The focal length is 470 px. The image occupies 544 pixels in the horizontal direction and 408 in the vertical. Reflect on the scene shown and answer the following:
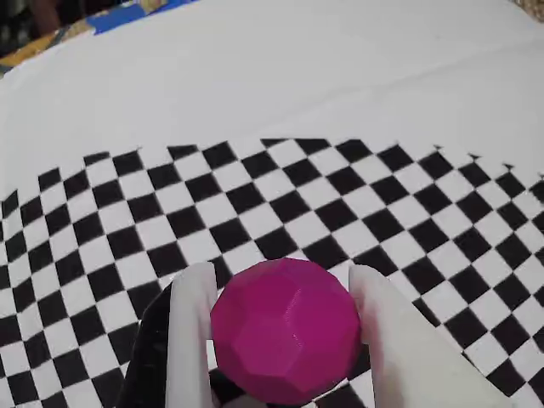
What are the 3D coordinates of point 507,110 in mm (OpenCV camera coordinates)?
(165, -74, 343)

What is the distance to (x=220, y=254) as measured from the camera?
0.852 feet

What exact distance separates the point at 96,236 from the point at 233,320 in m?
0.19

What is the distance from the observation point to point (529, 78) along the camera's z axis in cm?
37.6

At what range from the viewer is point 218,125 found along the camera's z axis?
32.3cm

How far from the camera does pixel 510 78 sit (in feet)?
1.22

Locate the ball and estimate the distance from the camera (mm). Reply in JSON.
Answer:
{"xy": [285, 330], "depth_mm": 91}

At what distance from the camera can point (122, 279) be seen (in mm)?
241

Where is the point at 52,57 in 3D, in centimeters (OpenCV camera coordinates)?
(-25.7, -14.5, 38.4)

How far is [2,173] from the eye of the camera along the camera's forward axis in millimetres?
292

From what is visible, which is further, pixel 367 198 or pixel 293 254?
pixel 367 198

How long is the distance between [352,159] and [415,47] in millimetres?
158

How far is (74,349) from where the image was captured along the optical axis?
0.699ft

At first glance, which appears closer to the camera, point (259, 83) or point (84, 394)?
point (84, 394)

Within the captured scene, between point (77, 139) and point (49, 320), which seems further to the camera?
point (77, 139)

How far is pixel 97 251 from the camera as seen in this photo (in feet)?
0.82

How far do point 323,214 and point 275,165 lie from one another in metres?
0.05
